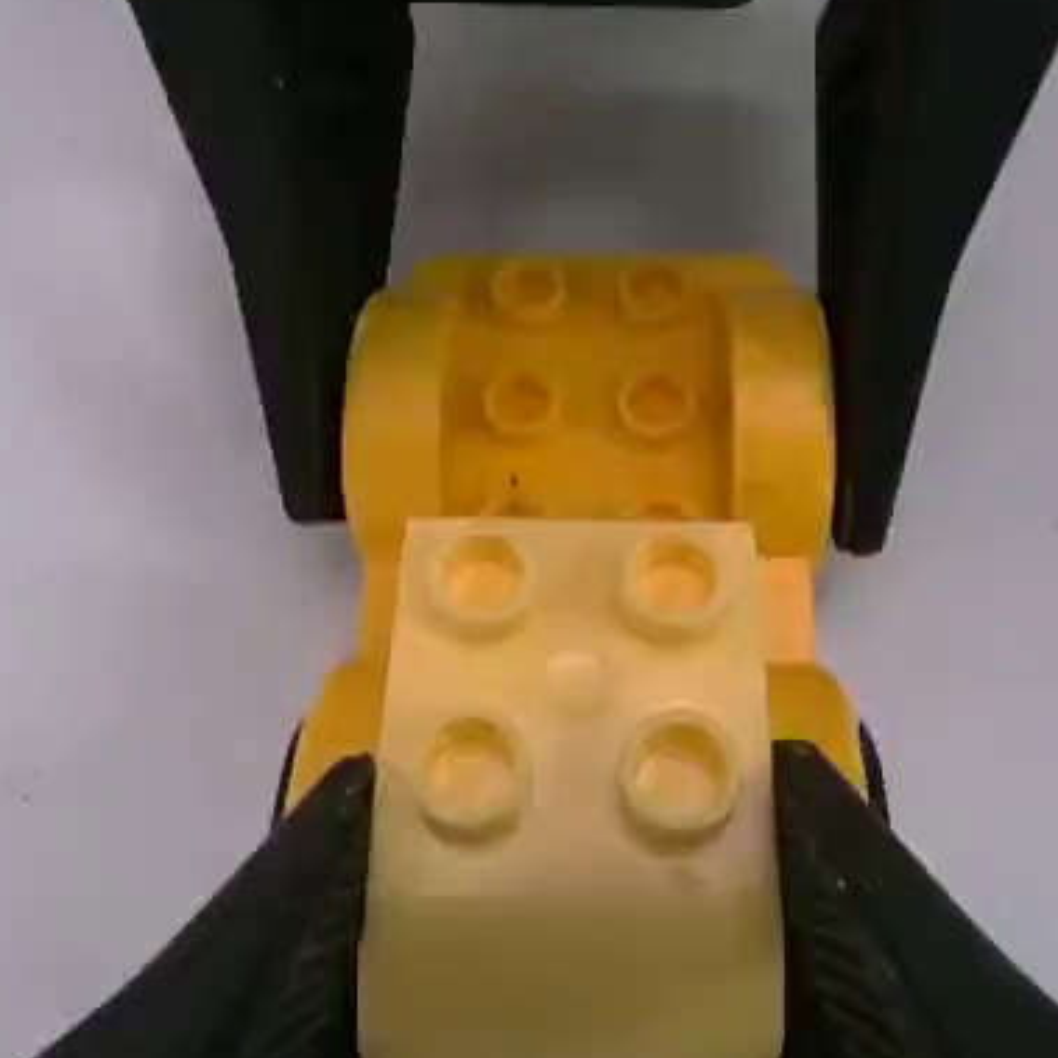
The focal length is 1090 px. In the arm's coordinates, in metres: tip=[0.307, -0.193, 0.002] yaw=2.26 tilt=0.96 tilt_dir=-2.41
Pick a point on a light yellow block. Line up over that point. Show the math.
Light yellow block: pixel (576, 838)
Where the gripper would land: (576, 810)
Error right in the image ≈ 0.000 m
Error up in the image ≈ -0.003 m
Image right, in the arm's axes = (cos(yaw), sin(yaw)) = (cos(2.26), sin(2.26)) = (-0.636, 0.772)
Image up, in the arm's axes = (-sin(yaw), cos(yaw)) = (-0.772, -0.636)
Move = error right × image right + error up × image up = 0.000 × (-0.636, 0.772) + (-0.003) × (-0.772, -0.636) = (0.002, 0.002) m
New position = tip + move = (0.307, -0.193) + (0.002, 0.002) = (0.309, -0.191) m
Length of the move = √(0.002² + 0.002²) = 0.003 m
Lined up before moving (within 0.02 m)? 0.003 < 0.02, so yes
